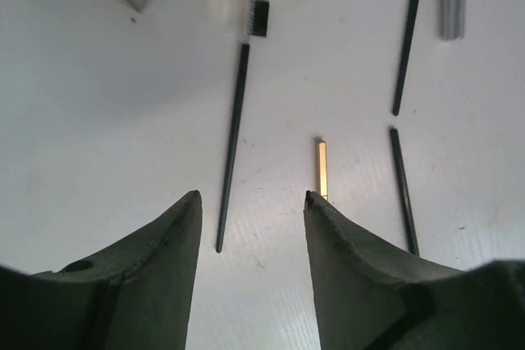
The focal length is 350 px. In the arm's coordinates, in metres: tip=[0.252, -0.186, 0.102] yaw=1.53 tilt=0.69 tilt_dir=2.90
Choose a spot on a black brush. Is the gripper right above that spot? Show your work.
Black brush: at (258, 9)
Going straight down, the gripper lands at: (231, 154)
Gap right in the image ≈ 0.018 m
Gap up in the image ≈ 0.094 m
Image right, in the arm's axes = (cos(yaw), sin(yaw)) = (cos(1.53), sin(1.53)) = (0.041, 0.999)
Image up, in the arm's axes = (-sin(yaw), cos(yaw)) = (-0.999, 0.041)
Move = gap right · image right + gap up · image up = 0.018 · (0.041, 0.999) + 0.094 · (-0.999, 0.041) = (-0.093, 0.022) m
New position = tip + move = (0.252, -0.186) + (-0.093, 0.022) = (0.159, -0.164) m
Length of the move = √((-0.093)² + 0.022²) = 0.096 m
Lined up (within 0.02 m)? 0.096 ≥ 0.02, so no
